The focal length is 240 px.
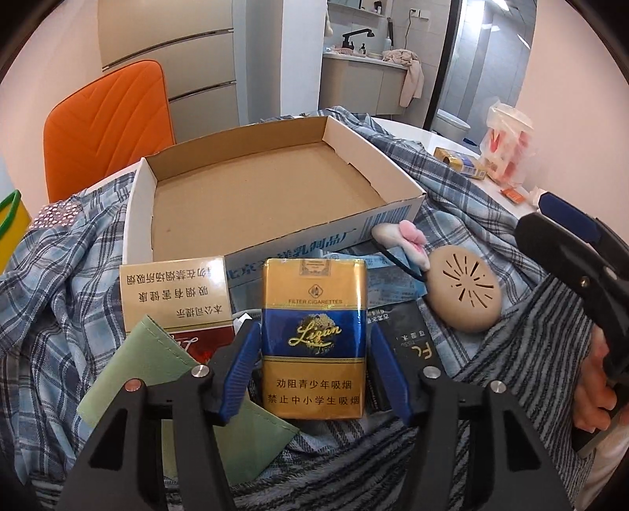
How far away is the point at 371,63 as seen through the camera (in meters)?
1.04

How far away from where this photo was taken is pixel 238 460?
0.08 metres

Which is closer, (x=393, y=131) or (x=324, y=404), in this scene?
(x=324, y=404)

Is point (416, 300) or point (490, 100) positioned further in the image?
point (490, 100)

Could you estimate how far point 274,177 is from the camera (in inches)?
9.81

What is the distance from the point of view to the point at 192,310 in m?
0.10

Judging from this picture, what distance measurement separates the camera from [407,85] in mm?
1255

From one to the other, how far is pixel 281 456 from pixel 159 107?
1.580 ft

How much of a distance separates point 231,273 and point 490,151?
0.45 m

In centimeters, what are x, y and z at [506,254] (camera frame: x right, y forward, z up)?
(20.7, 19.8, 0.8)

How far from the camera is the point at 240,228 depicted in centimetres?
20.2

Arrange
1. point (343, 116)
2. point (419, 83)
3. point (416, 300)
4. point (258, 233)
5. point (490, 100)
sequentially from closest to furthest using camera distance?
point (416, 300)
point (258, 233)
point (343, 116)
point (419, 83)
point (490, 100)

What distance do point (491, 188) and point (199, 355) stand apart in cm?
44.4

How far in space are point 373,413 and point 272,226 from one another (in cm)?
16.5

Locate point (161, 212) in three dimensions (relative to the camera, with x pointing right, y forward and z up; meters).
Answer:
(-0.155, 0.208, 0.052)

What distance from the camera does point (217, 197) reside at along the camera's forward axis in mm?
224

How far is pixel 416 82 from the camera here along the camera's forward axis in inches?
48.10

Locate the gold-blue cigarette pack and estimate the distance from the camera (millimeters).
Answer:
(315,338), 110 millimeters
